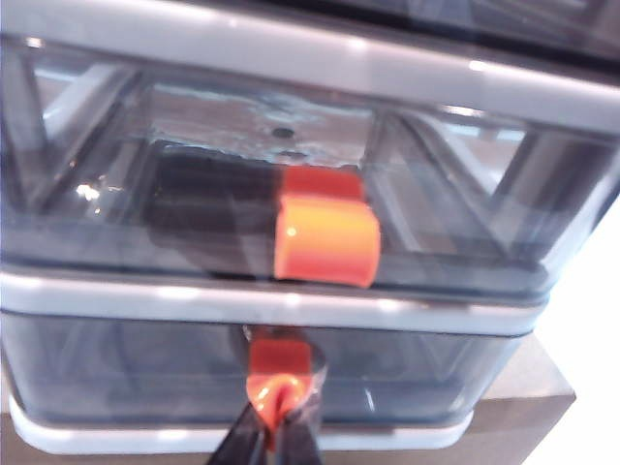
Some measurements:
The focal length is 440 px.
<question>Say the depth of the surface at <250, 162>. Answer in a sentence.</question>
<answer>The surface at <250, 162> sits 83 mm from the camera.</answer>
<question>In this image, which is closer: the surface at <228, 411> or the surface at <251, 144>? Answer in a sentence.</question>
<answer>Between the surface at <228, 411> and the surface at <251, 144>, the one that comes first in depth is the surface at <251, 144>.</answer>
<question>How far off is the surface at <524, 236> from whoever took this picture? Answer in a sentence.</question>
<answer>The distance between the lens and the surface at <524, 236> is 105 mm.</answer>
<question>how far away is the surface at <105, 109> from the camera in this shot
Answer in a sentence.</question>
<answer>Measured from the camera, the surface at <105, 109> is 72 mm away.</answer>
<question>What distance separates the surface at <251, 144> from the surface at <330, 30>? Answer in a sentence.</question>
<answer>The Euclidean distance from the surface at <251, 144> to the surface at <330, 30> measures 25 mm.</answer>
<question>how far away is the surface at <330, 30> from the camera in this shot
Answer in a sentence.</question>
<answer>The surface at <330, 30> sits 68 mm from the camera.</answer>
